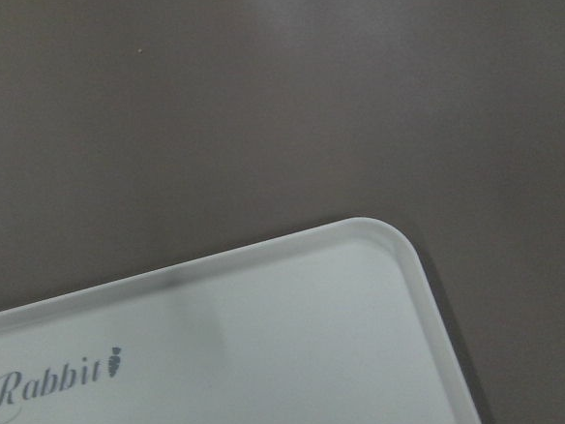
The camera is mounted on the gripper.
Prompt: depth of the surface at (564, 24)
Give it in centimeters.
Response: 34 cm.

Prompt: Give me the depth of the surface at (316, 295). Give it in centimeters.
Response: 28 cm.

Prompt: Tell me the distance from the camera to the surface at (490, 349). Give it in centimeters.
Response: 27 cm.

